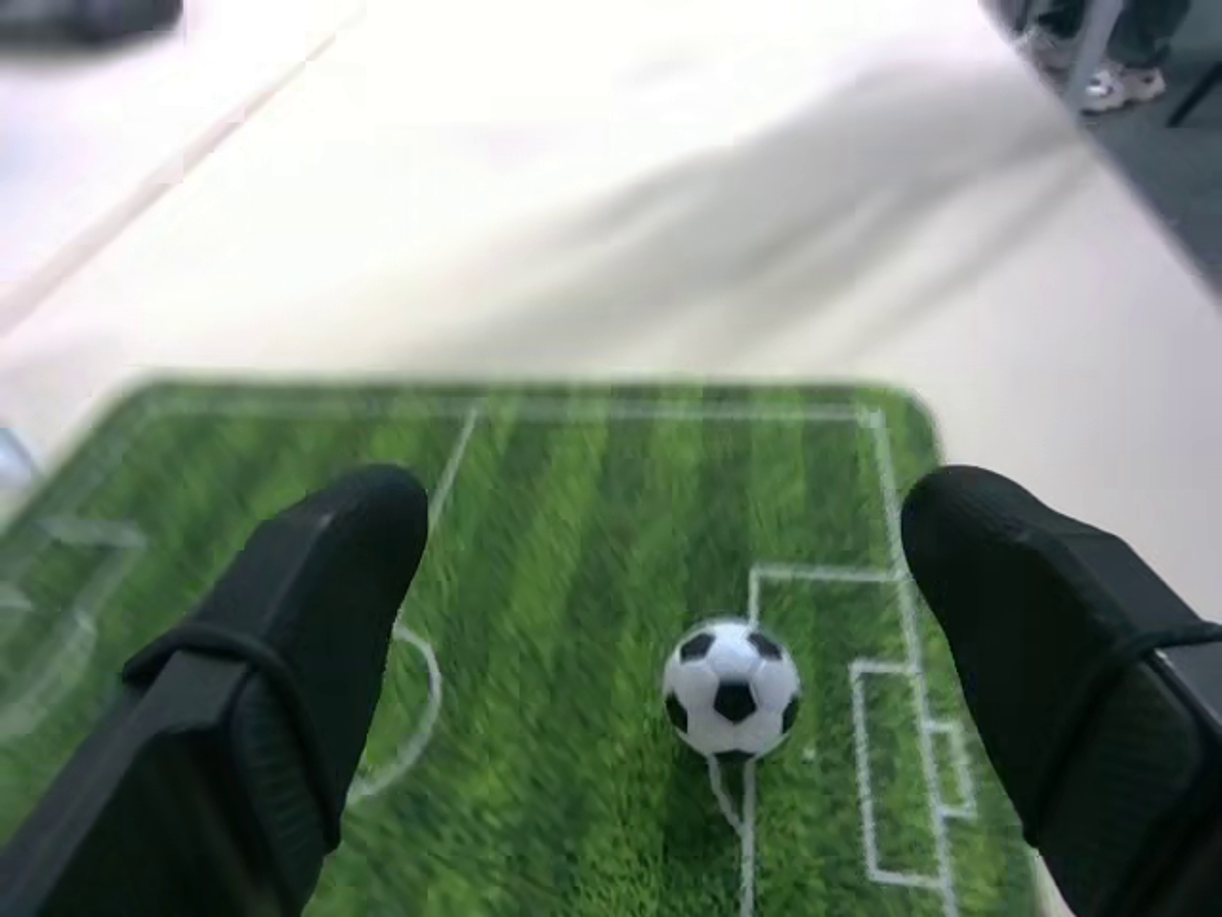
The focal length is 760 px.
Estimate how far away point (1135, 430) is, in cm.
16.6
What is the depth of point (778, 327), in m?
0.216
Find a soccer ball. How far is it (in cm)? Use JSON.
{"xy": [732, 686], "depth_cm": 11.5}
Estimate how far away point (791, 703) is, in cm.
11.8
